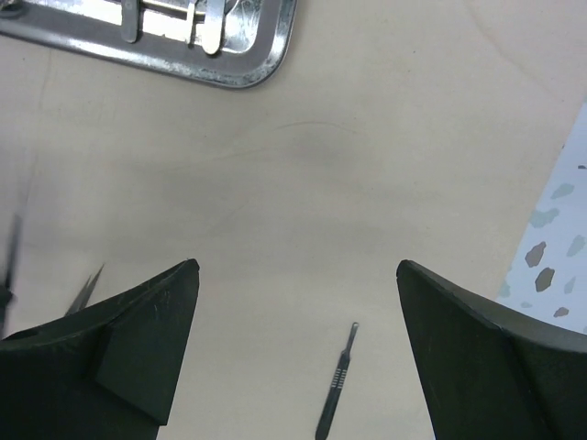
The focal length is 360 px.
How far left or right should I steer the arm to line up with the shiny tray at <84, 27> (cm)? Digits only. Count right as positive. -> -13.5
How far should the end effector advance along its axis to be level with the shiny tray at <84, 27> (cm)? Digits only. -> 15.7
